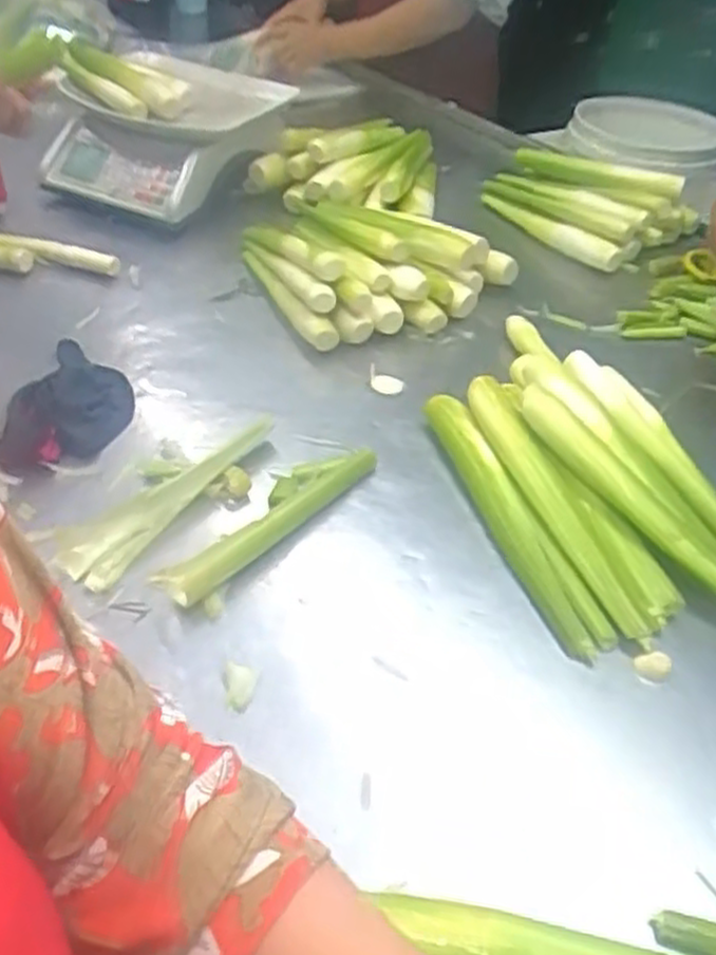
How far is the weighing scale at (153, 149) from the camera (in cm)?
116.5
